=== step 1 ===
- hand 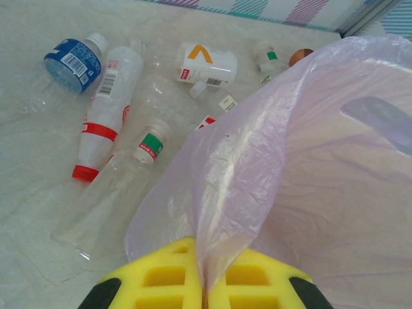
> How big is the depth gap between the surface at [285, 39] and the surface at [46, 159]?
11.8 in
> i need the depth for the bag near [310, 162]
7.5 in
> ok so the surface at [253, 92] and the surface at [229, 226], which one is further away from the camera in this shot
the surface at [253, 92]
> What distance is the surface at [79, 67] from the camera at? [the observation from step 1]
13.5 in
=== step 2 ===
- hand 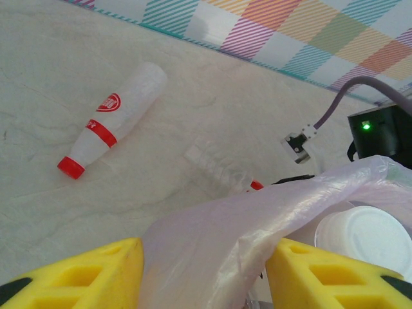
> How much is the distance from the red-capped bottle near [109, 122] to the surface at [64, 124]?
2.9 in
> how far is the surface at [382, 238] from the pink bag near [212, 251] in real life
2.6 in
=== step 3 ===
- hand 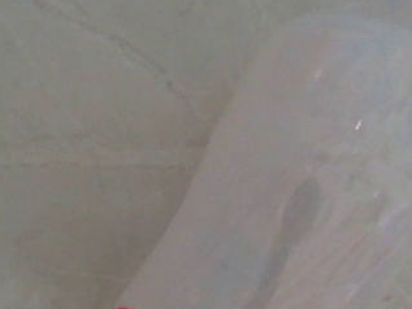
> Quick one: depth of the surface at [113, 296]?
5.6 in
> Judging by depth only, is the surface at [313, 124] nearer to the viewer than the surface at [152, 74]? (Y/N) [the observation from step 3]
Y
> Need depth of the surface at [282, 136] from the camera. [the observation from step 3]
4.2 in
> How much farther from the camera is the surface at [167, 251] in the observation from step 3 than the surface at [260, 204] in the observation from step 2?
0.8 in
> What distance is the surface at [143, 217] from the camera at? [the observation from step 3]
5.9 in
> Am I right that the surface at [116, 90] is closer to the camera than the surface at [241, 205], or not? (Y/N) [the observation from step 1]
N
